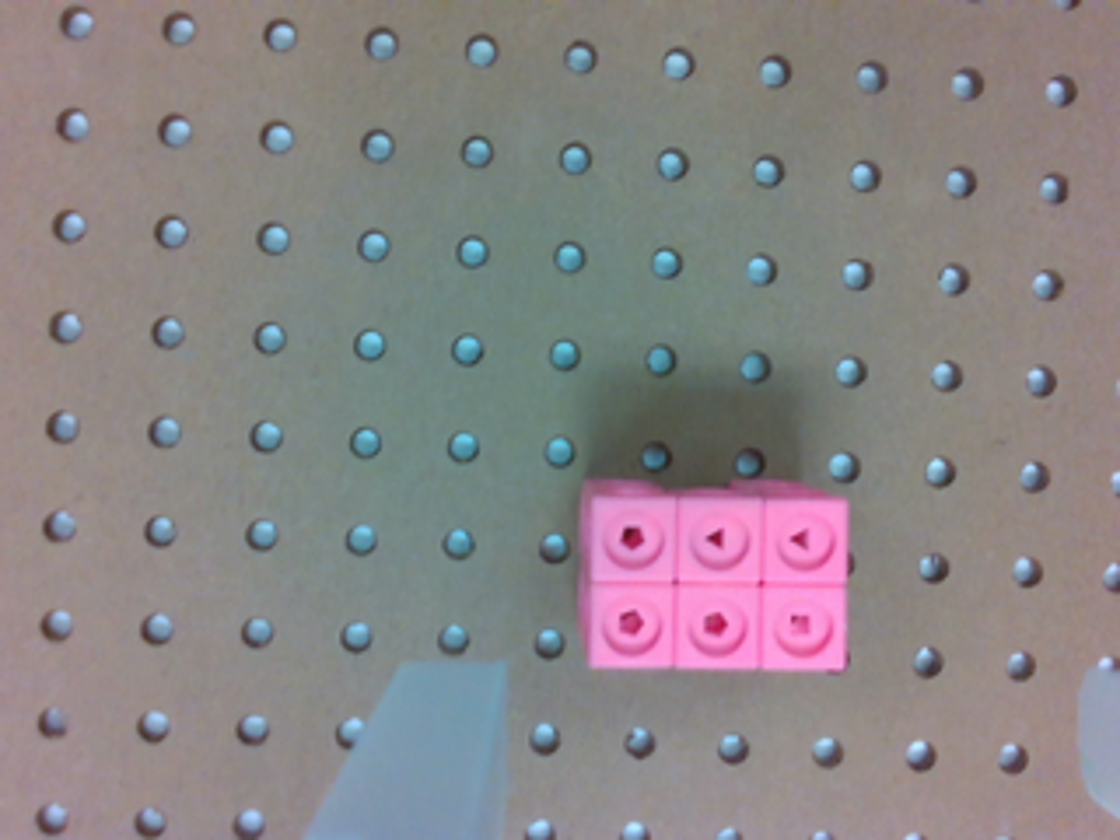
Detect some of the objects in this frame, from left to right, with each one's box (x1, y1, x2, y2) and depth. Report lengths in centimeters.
- pink plastic block: [581, 480, 676, 584]; 24.5 cm
- pink plastic block: [581, 581, 676, 668]; 25.3 cm
- pink plastic block: [676, 584, 760, 668]; 25.2 cm
- pink plastic block: [676, 486, 763, 584]; 24.9 cm
- pink plastic block: [732, 480, 850, 584]; 24.6 cm
- pink plastic block: [763, 584, 847, 672]; 25.1 cm

